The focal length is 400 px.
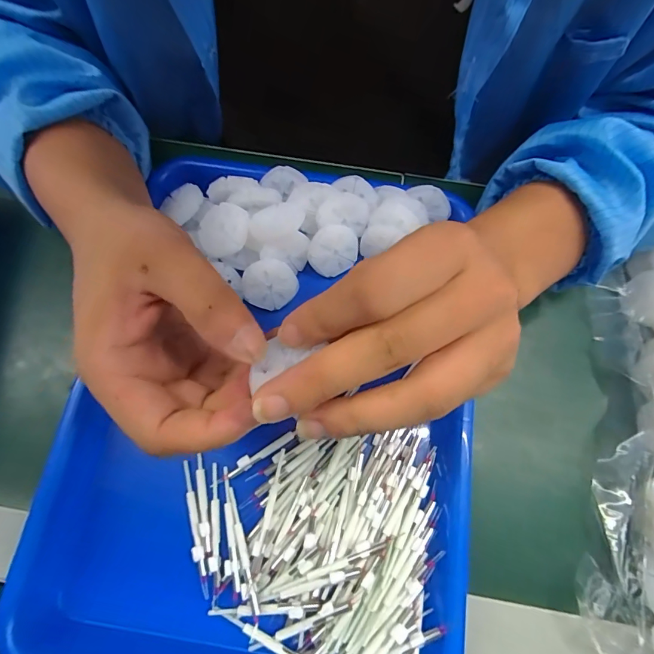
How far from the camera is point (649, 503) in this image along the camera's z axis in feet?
0.777

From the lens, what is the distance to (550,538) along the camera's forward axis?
0.836 feet

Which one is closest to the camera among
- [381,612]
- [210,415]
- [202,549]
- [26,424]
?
[210,415]

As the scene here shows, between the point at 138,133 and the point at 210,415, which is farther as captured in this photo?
the point at 138,133

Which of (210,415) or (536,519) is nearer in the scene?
(210,415)

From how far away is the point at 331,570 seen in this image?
0.223 meters

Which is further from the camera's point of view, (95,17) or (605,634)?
(95,17)

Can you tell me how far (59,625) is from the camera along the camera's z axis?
218 mm

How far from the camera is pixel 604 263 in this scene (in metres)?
0.240

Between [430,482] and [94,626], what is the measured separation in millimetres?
209

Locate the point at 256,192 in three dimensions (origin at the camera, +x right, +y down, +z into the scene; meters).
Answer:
(-0.049, -0.093, 0.275)

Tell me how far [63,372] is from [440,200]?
296 millimetres

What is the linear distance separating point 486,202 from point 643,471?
7.92 inches

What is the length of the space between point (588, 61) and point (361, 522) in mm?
306

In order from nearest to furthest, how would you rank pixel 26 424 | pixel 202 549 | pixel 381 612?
1. pixel 381 612
2. pixel 202 549
3. pixel 26 424

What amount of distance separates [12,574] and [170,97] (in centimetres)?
32.8

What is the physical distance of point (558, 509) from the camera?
10.17 inches

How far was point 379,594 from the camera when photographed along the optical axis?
218 millimetres

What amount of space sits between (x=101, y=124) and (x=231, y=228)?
10.6 centimetres

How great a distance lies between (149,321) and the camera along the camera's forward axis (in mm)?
178

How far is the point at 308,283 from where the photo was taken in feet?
0.977

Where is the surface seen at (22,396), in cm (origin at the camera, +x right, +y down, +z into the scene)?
(-21.5, 4.9, 28.1)

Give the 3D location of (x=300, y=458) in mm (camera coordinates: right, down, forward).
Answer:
(-17, 85, 257)
